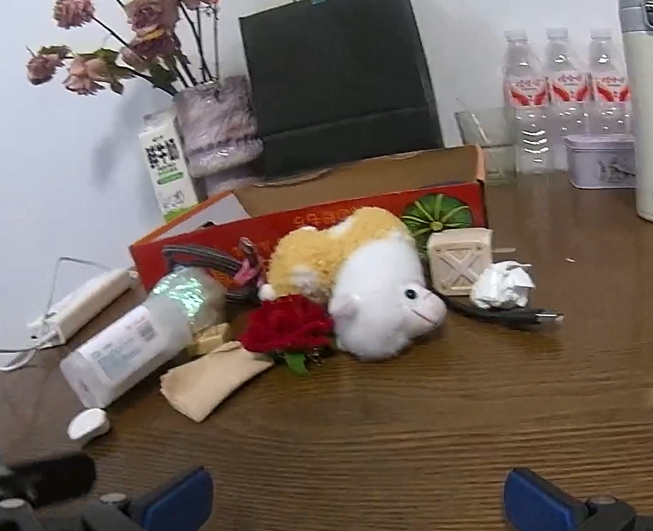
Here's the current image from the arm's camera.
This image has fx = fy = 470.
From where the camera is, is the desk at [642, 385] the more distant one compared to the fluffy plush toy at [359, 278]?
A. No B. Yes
A
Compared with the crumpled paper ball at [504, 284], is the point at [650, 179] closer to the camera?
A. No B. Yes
A
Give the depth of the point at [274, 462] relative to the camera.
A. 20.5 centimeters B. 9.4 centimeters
A
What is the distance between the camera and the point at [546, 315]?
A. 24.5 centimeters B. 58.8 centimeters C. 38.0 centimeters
A
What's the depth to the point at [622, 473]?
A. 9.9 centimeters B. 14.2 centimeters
B
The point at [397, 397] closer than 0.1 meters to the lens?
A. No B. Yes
A
